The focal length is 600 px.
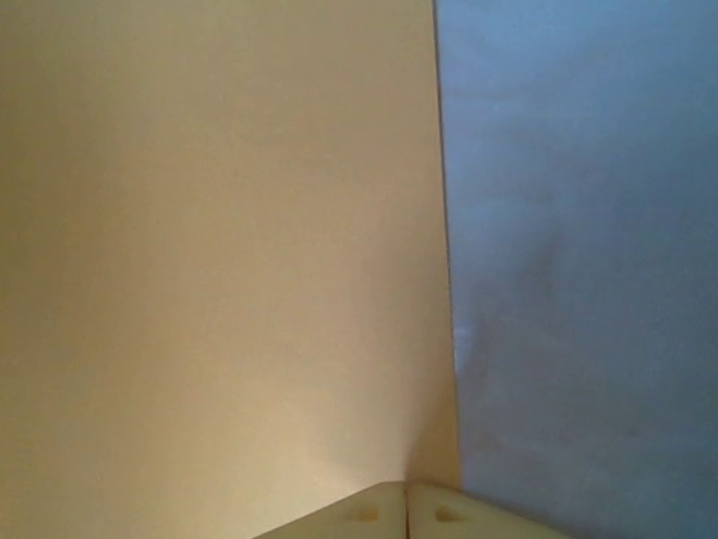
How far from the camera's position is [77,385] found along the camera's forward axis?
0.388 feet

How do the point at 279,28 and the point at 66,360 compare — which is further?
the point at 66,360

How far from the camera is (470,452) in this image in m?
0.08

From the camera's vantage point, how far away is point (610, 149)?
0.06m

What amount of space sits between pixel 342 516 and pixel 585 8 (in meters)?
0.07

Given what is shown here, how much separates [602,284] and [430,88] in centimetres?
2.9

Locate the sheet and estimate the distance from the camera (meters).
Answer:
(173, 219), 0.102 meters

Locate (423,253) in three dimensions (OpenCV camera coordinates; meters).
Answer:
(0.008, -0.002, 0.077)

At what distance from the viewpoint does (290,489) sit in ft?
0.34

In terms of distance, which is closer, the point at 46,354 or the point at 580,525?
the point at 580,525

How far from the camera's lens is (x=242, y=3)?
0.272ft

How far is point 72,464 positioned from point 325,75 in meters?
0.10

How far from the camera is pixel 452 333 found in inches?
3.07

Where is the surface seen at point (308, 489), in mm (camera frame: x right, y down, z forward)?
(-9, 38, 103)

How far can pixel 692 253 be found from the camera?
57mm

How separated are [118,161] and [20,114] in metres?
0.02

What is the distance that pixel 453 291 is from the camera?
76 mm
